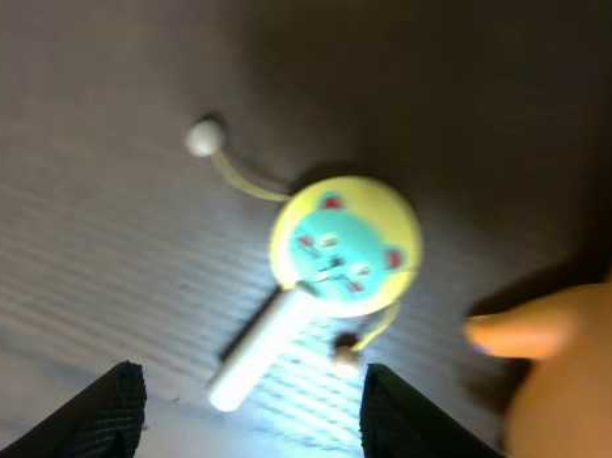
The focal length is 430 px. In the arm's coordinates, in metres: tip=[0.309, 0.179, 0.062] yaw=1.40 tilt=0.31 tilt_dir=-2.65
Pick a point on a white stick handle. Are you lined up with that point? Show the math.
White stick handle: at (264, 350)
Spot straight below the gripper: (278, 289)
Error right in the image ~ -0.005 m
Error up in the image ~ -0.024 m
Image right, in the arm's axes = (cos(yaw), sin(yaw)) = (cos(1.40), sin(1.40)) = (0.170, 0.985)
Image up, in the arm's axes = (-sin(yaw), cos(yaw)) = (-0.985, 0.170)
Move = error right * image right + error up * image up = -0.005 * (0.170, 0.985) + (-0.024) * (-0.985, 0.170) = (0.023, -0.009) m
Goal = tip + move = (0.309, 0.179) + (0.023, -0.009) = (0.332, 0.170) m
Length of the move = sqrt(0.023**2 + (-0.009)**2) = 0.025 m
Lined up (within 0.02 m)? 0.025 >= 0.02, so no
